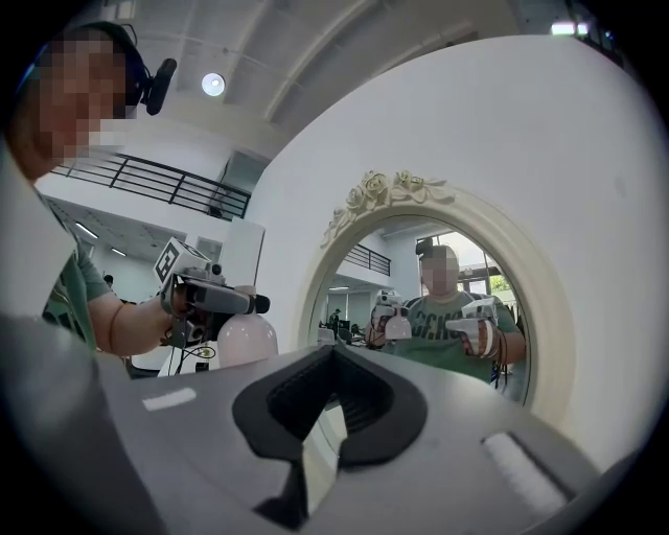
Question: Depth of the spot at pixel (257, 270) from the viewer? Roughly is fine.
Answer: 108 cm

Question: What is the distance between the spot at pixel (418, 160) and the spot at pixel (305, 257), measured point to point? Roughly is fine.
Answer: 40 cm

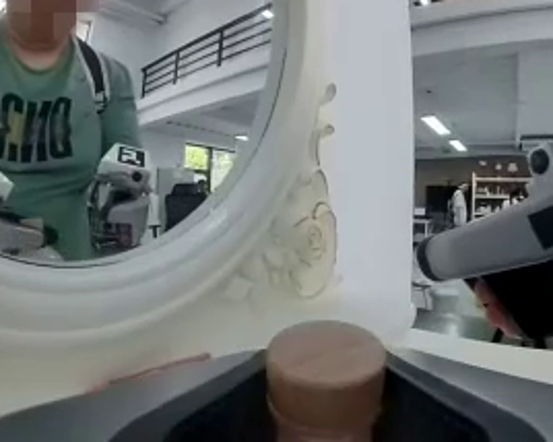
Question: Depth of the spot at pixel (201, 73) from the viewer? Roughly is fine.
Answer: 466 cm

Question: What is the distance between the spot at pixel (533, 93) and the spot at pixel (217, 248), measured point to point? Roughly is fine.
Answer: 462 cm

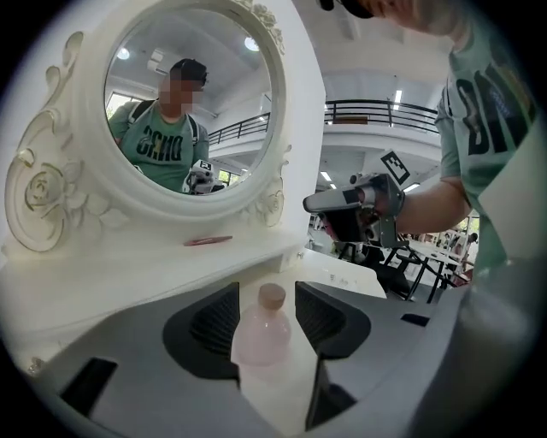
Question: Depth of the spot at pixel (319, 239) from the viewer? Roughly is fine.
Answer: 318 cm

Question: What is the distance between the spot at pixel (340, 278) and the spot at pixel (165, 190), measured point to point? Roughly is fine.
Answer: 50 cm

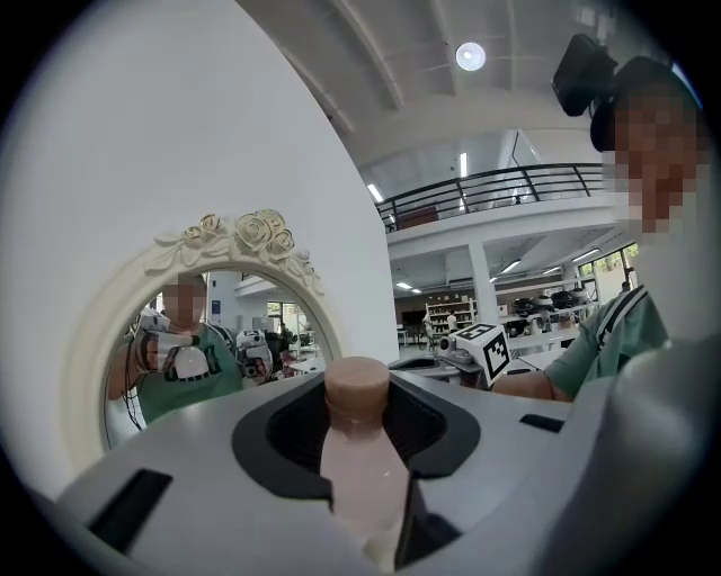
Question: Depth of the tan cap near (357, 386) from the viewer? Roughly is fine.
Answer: 8 cm

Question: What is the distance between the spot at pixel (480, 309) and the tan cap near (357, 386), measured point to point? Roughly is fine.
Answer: 278 cm

